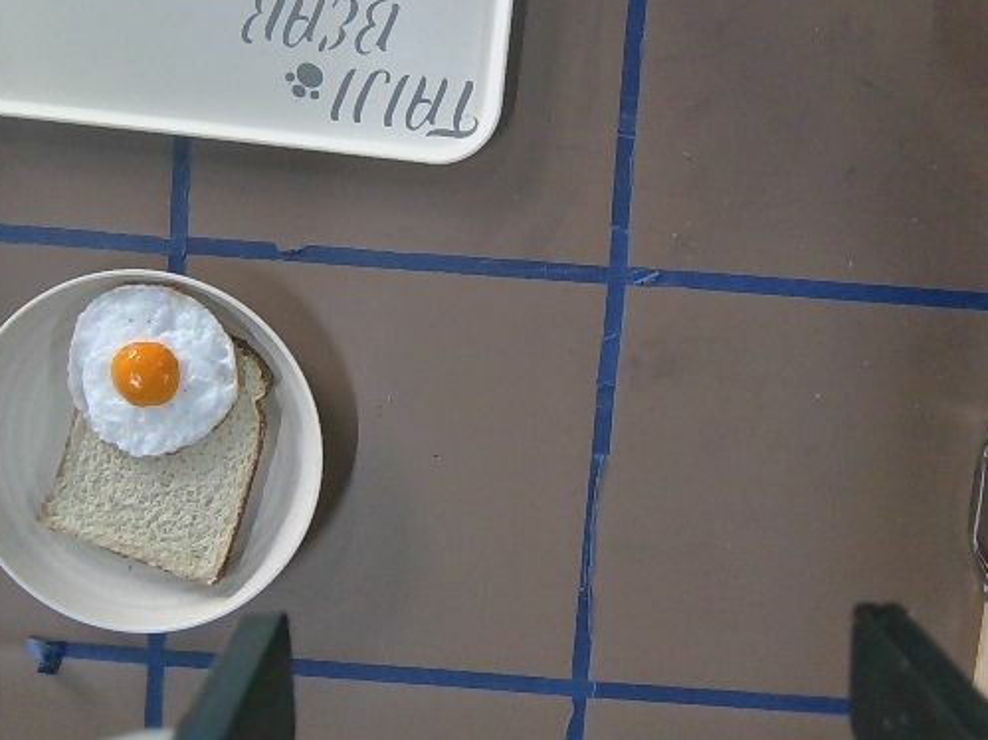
1. Nudging the fried egg seen at (151, 370) sideways with fingers on its left side in the camera's view: away from the gripper or toward the gripper?
Toward the gripper.
2. With x increasing rightward, is the step dx from the fried egg seen at (151, 370) to the image centre positive?
Yes.
